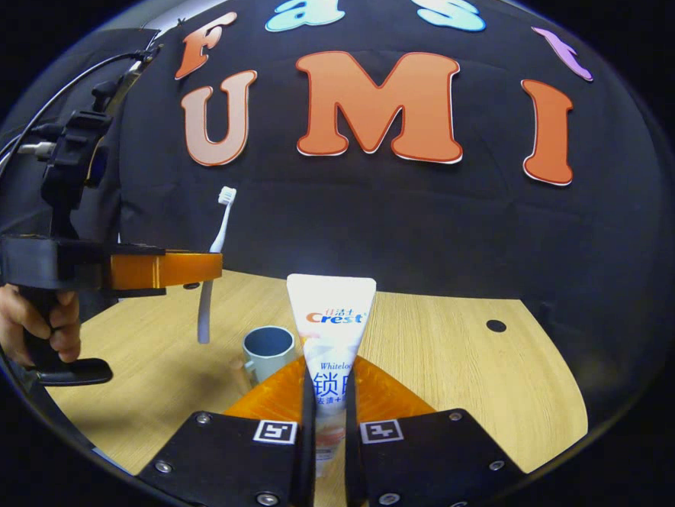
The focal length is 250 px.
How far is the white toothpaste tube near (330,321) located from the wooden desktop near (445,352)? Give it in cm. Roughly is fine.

39 cm.

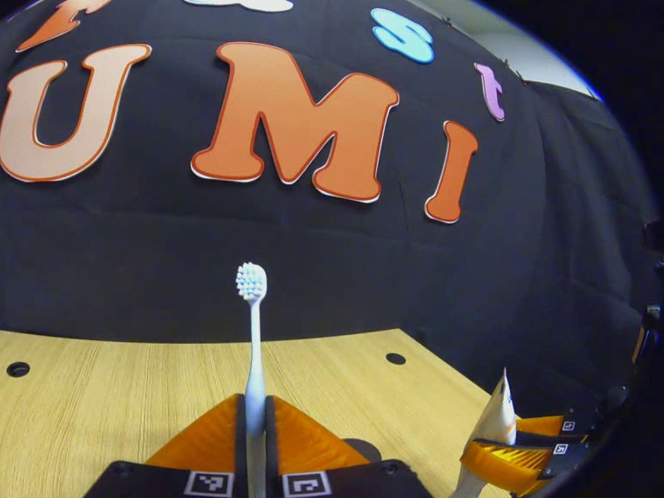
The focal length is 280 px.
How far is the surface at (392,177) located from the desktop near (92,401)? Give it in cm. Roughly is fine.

79 cm.

